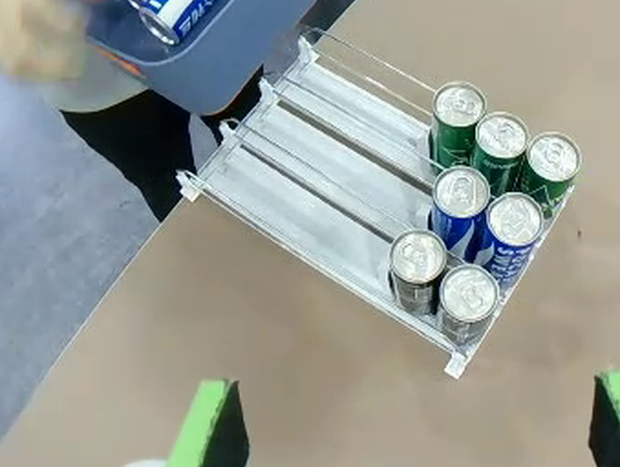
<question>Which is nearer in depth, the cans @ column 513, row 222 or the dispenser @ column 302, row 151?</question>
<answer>Closer: the cans</answer>
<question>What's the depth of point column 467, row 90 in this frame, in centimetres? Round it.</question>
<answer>Looks like 62 centimeters.</answer>
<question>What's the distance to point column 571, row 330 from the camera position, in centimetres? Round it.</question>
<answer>The camera is 65 centimeters from point column 571, row 330.</answer>
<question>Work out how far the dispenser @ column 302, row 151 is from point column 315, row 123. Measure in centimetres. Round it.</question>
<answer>I'd say 4 centimeters.</answer>
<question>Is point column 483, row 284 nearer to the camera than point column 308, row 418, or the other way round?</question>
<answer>Point column 483, row 284 is closest.</answer>
